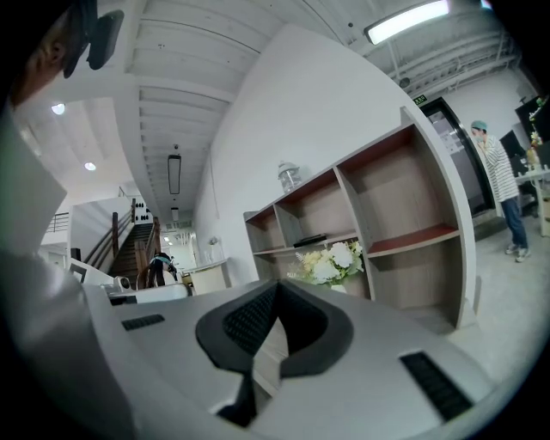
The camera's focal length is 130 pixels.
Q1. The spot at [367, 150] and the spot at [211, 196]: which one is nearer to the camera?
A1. The spot at [367, 150]

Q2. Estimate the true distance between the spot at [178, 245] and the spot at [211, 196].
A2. 3.74 m

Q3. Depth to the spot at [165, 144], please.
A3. 1.50 m

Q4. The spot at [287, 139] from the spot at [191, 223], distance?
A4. 4.86 m

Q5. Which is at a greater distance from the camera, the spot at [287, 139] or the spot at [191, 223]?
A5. The spot at [191, 223]

